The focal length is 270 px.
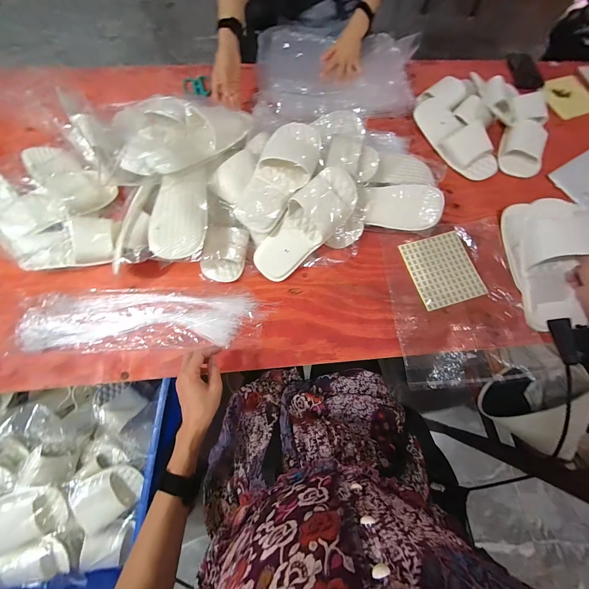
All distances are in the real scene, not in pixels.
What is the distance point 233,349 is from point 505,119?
0.967 meters

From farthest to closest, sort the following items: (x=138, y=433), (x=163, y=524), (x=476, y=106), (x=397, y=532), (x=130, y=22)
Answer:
(x=130, y=22) > (x=476, y=106) > (x=138, y=433) > (x=163, y=524) > (x=397, y=532)

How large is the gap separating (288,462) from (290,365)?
7.75 inches

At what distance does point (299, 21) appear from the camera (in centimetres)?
88.6

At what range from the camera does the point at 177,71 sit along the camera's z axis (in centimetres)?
81.9

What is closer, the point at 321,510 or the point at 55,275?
the point at 321,510

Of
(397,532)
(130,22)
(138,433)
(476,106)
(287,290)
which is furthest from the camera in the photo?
(130,22)

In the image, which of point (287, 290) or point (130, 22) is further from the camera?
point (130, 22)

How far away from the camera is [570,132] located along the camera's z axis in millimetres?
795

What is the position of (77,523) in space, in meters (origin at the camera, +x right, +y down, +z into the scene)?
(-0.465, 0.489, 0.579)

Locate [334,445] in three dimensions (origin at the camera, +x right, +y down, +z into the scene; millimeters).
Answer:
(64, 238, 427)

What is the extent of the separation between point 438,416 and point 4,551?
1.232 m

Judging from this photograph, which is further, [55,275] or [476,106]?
[476,106]

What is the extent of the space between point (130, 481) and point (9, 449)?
0.990 feet

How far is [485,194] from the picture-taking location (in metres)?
0.725

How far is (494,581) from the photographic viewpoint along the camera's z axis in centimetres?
20.1

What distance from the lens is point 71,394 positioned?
0.720 m

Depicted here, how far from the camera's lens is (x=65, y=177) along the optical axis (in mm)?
591

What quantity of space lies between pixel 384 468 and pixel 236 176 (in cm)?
60.2

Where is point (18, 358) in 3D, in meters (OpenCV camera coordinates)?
(-0.548, 0.128, 0.538)

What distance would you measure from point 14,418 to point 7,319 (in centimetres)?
24.7

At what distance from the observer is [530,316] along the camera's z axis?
47.9 centimetres

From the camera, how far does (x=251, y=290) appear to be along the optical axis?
60.0 centimetres
